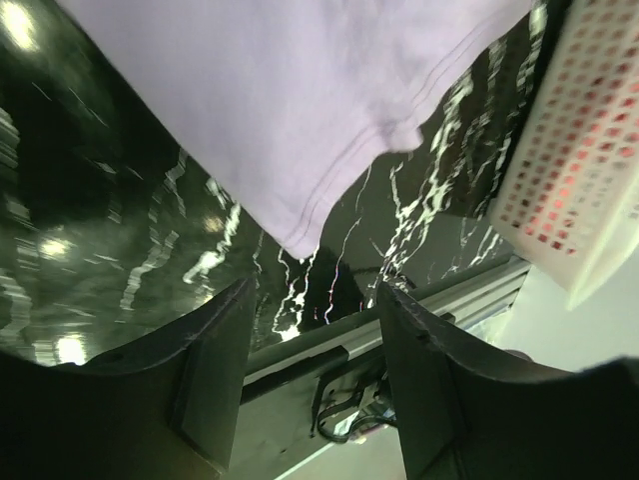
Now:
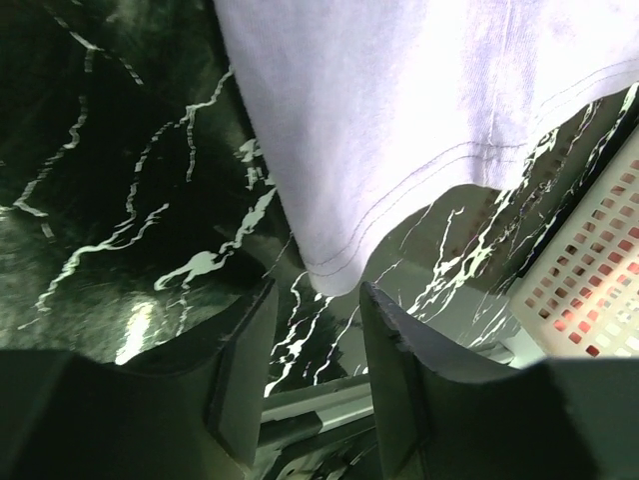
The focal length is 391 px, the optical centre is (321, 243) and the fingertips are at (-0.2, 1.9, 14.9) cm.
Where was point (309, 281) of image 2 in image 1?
[287, 253]
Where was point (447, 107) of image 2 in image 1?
[344, 108]
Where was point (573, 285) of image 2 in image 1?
[533, 194]
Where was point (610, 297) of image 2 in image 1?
[562, 197]
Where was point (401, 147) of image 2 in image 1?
[319, 145]
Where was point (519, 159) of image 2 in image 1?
[411, 126]
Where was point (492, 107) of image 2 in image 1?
[377, 98]
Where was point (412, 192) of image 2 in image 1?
[342, 171]
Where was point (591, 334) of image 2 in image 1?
[554, 232]
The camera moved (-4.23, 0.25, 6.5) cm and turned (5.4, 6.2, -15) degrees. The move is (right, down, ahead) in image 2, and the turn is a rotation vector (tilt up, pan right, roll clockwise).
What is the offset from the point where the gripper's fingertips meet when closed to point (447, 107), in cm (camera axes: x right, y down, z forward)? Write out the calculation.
In image 1: (344, 108)
Lens distortion: small
With the camera's turn undone = (344, 108) rotated by (-5.4, -6.2, 15) degrees = (330, 153)
Shift in x = 330 - 447 = -117 px
Pixels from centre = 330 - 321 = 9 px
Depth = (focal length * move right - pixels from centre * move ahead) / shift = (391 * (-4.23) - 9 * 6.5) / (-117) = (-1653.93 - 58.5) / (-117) = -1712.43 / (-117) = 14.6 cm
Right of the camera = (x - centre x) * depth / focal length = (447 - 321) * 14.6 / 391 = 4.7 cm
Down from the camera = (y - centre y) * depth / focal length = (107 - 243) * 14.6 / 391 = -5.1 cm
Offset = (right, down, depth) - fingertips = (4.7, -5.1, 14.6) - (-0.2, 1.9, 14.9) = (4.9, -7.0, -0.3) cm
Between the fingers? no
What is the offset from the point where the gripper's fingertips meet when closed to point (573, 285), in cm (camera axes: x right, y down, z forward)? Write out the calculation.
In image 1: (533, 194)
Lens distortion: small
With the camera's turn undone = (533, 194) rotated by (-5.4, -6.2, 15) degrees = (482, 280)
Shift in x = 482 - 573 = -91 px
Pixels from centre = 482 - 321 = 161 px
Depth = (focal length * move right - pixels from centre * move ahead) / shift = (391 * (-4.23) - 161 * 6.5) / (-91) = (-1653.93 - 1046.5) / (-91) = -2700.43 / (-91) = 29.7 cm
Right of the camera ≈ 19.5 cm
Down from the camera ≈ 3.2 cm
Offset = (right, down, depth) - fingertips = (19.5, 3.2, 29.7) - (-0.2, 1.9, 14.9) = (19.7, 1.3, 14.8) cm
Between the fingers? no
